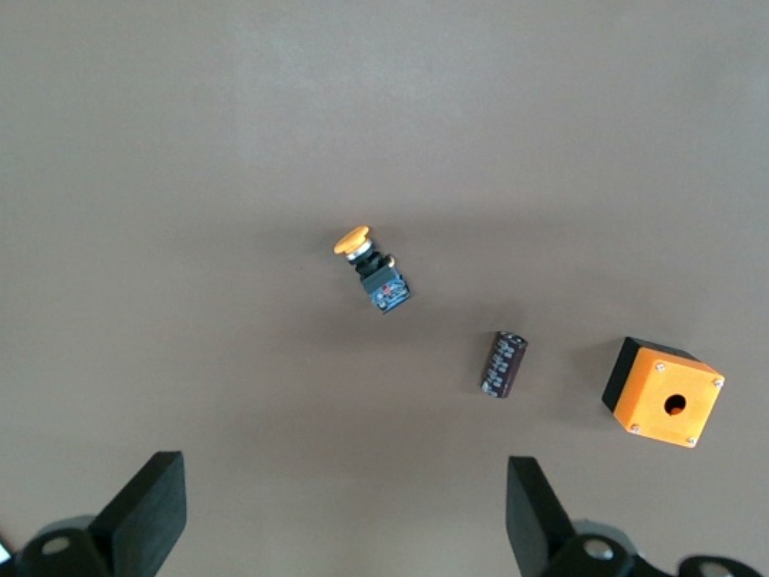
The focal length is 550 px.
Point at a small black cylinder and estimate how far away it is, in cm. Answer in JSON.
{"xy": [503, 363], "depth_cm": 54.3}
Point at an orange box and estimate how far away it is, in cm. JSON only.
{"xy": [664, 392], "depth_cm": 51.7}
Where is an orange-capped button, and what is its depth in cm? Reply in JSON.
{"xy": [374, 270], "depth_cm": 52.1}
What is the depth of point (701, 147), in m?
0.52
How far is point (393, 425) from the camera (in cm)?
58.3
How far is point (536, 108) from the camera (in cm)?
50.9
